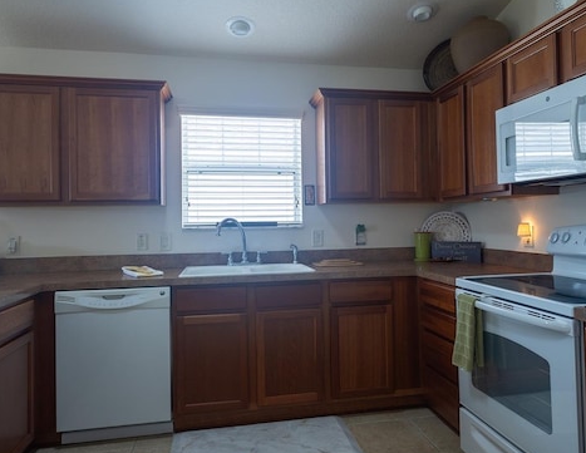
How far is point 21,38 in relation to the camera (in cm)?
225

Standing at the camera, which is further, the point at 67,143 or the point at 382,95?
the point at 382,95

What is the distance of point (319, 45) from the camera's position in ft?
8.86

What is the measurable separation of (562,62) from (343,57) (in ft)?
4.85

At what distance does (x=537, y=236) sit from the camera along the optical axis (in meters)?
2.41

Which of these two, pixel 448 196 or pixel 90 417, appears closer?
pixel 90 417

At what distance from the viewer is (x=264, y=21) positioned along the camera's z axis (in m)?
2.42

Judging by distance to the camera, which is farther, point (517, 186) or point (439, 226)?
point (439, 226)

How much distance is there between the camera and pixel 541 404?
1.60 meters

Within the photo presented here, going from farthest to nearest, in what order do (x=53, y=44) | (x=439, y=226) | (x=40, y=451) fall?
(x=439, y=226), (x=53, y=44), (x=40, y=451)

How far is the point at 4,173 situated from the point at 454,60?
3243 mm

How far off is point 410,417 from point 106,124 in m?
2.79

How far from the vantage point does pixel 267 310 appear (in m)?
2.19

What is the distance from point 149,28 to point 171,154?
0.91 meters

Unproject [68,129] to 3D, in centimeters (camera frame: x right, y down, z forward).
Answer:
(-150, -65, 214)

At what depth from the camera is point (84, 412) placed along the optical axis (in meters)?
1.91

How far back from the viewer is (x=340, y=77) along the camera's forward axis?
2.95m

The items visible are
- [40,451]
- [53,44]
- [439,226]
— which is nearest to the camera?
[40,451]

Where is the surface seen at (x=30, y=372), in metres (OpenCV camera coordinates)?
(-1.45, 0.80, 1.79)

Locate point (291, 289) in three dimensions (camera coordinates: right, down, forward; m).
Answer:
(-0.02, 0.40, 2.24)

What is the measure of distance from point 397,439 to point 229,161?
7.13 ft

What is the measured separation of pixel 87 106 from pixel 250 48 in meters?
1.28

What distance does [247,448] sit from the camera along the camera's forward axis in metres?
1.97
